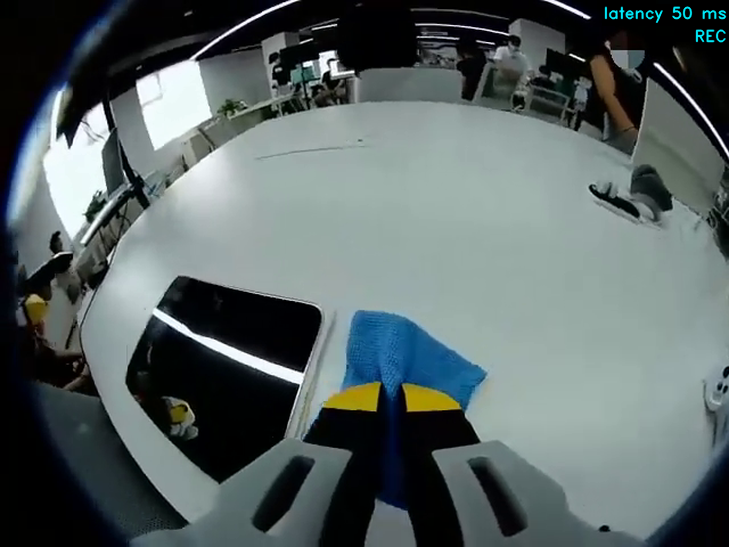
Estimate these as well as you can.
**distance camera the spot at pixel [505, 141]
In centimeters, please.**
42.7

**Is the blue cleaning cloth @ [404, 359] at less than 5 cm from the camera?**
No.

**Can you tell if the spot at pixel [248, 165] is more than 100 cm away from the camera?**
No.

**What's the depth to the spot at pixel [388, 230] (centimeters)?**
23.4

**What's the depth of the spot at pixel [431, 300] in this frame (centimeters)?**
17.7

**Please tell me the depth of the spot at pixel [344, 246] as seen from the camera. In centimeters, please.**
22.4

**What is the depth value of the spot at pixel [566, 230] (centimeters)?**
21.8

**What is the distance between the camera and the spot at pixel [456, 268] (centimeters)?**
19.5

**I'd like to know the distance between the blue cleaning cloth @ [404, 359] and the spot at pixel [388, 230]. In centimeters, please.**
14.6

